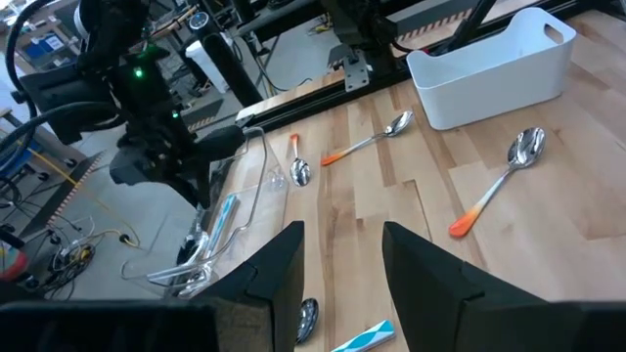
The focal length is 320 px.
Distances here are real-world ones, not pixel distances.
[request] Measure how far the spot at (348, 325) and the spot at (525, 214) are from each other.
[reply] 22.0 cm
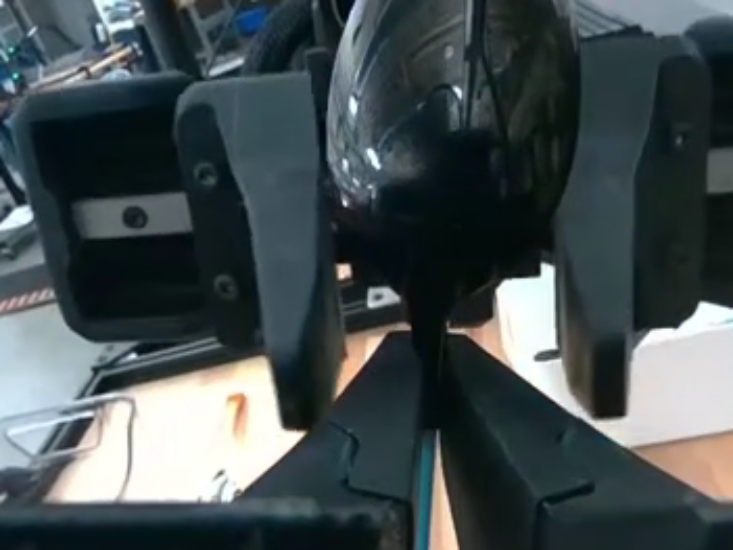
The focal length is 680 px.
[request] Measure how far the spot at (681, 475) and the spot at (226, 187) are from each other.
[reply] 35.0 cm
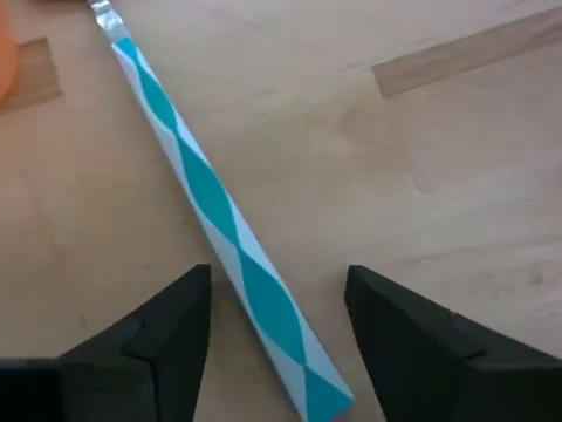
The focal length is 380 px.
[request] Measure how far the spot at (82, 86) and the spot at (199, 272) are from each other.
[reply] 7.0 cm
